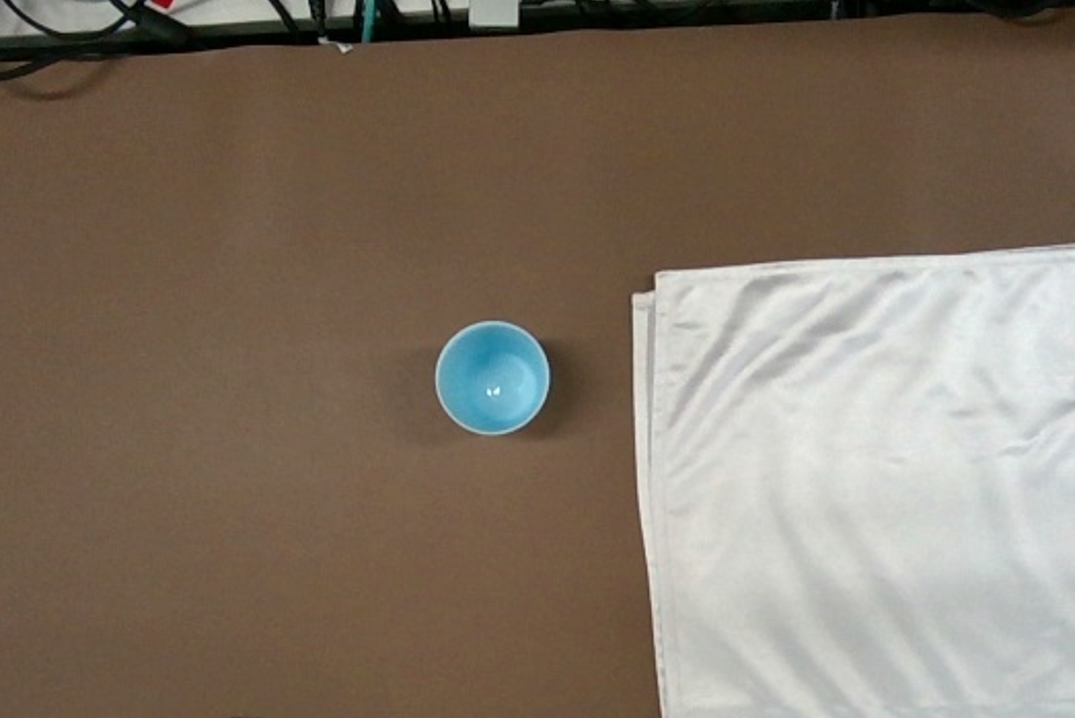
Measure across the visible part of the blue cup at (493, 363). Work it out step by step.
Actual size ~ 8.2 cm
Edge pixels: (493, 321), (493, 435)
Apparent size = 435 - 321 = 114 px
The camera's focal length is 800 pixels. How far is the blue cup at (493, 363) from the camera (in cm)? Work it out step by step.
Depth = focal length * actual size / apparent size = 800 * 8.2 / 114 = 57.5 cm
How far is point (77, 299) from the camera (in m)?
0.629
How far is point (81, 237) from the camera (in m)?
0.629
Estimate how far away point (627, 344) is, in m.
0.616
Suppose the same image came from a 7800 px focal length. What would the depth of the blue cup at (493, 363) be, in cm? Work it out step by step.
Depth = focal length * actual size / apparent size = 7800 * 8.2 / 114 = 561.1 cm
